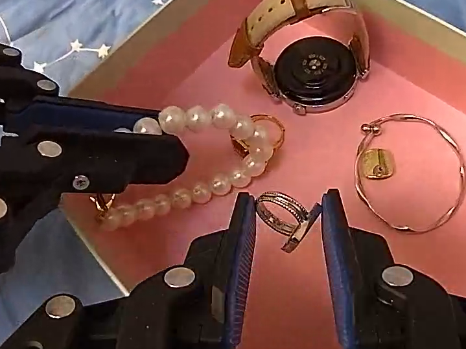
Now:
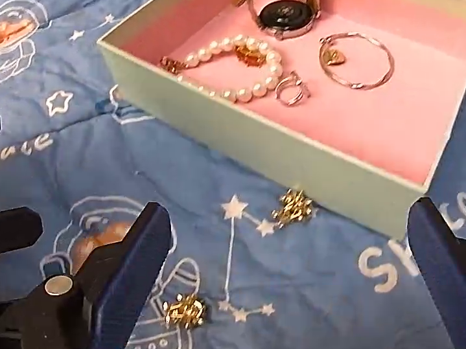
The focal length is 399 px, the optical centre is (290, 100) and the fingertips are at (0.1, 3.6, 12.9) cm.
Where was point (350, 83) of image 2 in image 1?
[392, 221]
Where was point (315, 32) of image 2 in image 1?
[357, 104]
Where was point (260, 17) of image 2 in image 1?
[274, 71]
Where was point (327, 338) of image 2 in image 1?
out of view
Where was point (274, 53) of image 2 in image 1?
[278, 150]
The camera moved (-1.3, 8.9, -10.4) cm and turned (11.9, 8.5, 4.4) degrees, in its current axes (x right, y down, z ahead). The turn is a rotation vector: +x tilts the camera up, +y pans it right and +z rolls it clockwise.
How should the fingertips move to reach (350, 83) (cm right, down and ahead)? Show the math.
Same point in image 1: (392, 221)
Lens distortion: small
Without the rotation = (392, 221) rotated by (-11.9, -8.5, -4.4) degrees = (349, 307)
Disparity in y = 307 - 83 = 224 px
Pixels from centre = 307 - 100 = 207 px
Depth = (focal length * move down - pixels from centre * move ahead) / disparity = (399 * 8.9 - 207 * (-10.4)) / 224 = (3551.1 - (-2152.8)) / 224 = 5703.9 / 224 = 25.5 cm
Right of the camera = (x - centre x) * depth / focal length = (350 - 290) * 25.5 / 399 = 3.8 cm
Down from the camera = (y - centre y) * depth / focal length = (83 - 100) * 25.5 / 399 = -1.1 cm
From the fingertips = (right, down, depth) - fingertips = (3.8, -1.1, 25.5) - (0.1, 3.6, 12.9) = (3.7, -4.7, 12.6) cm
Would the fingertips close on that exact spot? no
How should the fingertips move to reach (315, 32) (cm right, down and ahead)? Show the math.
Same point in image 1: (357, 104)
Lens distortion: small
Without the rotation = (357, 104) rotated by (-11.9, -8.5, -4.4) degrees = (301, 185)
Disparity in y = 185 - 32 = 153 px
Pixels from centre = 185 - 100 = 85 px
Depth = (focal length * move down - pixels from centre * move ahead) / disparity = (399 * 8.9 - 85 * (-10.4)) / 153 = (3551.1 - (-884)) / 153 = 4435.1 / 153 = 29.0 cm
Right of the camera = (x - centre x) * depth / focal length = (315 - 290) * 29.0 / 399 = 1.8 cm
Down from the camera = (y - centre y) * depth / focal length = (32 - 100) * 29.0 / 399 = -4.9 cm
From the fingertips = (right, down, depth) - fingertips = (1.8, -4.9, 29.0) - (0.1, 3.6, 12.9) = (1.7, -8.5, 16.1) cm
Would the fingertips close on that exact spot? no
